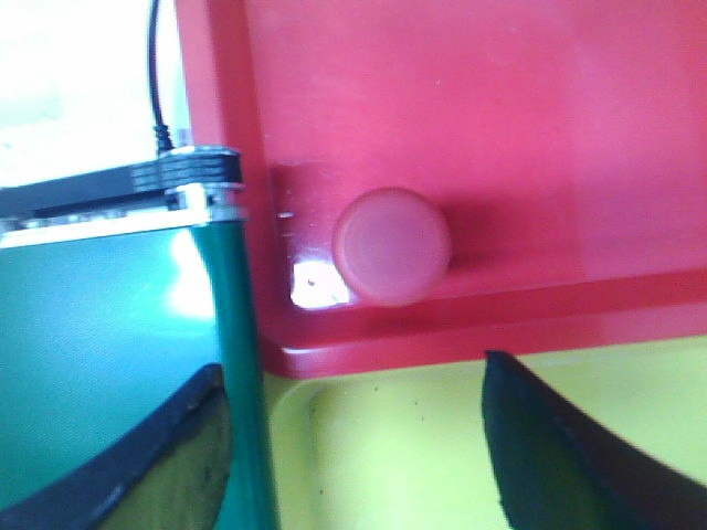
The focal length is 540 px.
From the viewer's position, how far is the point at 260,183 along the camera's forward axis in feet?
0.789

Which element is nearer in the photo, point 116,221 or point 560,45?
point 116,221

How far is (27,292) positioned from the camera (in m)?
0.183

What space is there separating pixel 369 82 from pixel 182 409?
0.190 m

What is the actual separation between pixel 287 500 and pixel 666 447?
6.64 inches

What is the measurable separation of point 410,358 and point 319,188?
8.7 cm

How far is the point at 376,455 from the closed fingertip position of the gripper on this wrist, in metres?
0.146

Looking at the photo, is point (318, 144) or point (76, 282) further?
point (318, 144)

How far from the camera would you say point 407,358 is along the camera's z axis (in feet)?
0.714

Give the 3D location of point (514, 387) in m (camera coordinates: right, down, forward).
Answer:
(0.029, 0.024, 0.096)

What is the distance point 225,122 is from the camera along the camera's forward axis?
22.3 centimetres

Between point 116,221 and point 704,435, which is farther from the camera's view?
point 704,435

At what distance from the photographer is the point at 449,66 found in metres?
0.245

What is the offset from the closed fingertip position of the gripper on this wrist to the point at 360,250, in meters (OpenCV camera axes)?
(0.000, -0.033, 0.053)

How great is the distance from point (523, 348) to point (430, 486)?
0.270ft

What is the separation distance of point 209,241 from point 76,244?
0.044 m

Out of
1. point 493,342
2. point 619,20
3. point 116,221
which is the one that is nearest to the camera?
point 116,221

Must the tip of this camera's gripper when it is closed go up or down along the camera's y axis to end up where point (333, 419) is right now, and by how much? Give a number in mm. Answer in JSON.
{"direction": "down", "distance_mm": 44}

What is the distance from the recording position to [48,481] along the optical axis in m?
0.184

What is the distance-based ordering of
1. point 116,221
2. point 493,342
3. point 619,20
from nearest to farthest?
point 116,221 → point 493,342 → point 619,20

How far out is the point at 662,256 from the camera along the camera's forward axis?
0.239 m

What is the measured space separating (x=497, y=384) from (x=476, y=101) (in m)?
0.171

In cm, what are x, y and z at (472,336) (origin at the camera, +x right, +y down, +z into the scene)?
(4.9, 3.3, 21.6)

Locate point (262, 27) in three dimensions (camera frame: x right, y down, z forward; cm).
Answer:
(-4.0, -10.3, 24.9)

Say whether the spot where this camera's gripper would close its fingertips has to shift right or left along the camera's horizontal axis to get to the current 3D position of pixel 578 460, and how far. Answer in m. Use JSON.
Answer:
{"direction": "right", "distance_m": 0.028}

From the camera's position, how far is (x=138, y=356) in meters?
0.183

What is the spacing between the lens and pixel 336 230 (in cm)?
17.2
